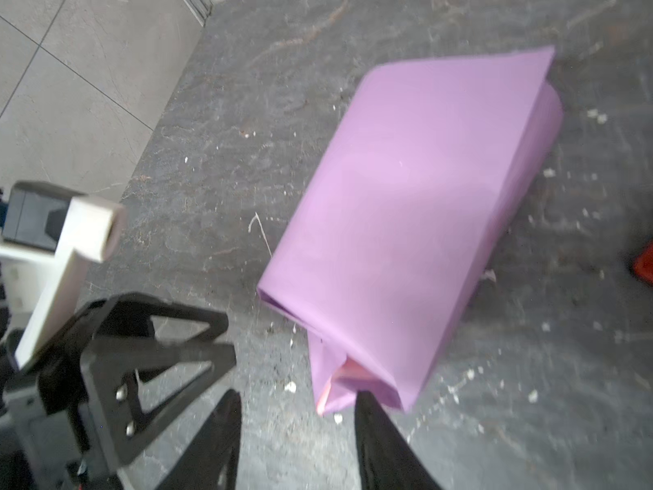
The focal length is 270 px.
Q: Quick check: the paper wider than 30 cm?
a. No b. Yes
A: a
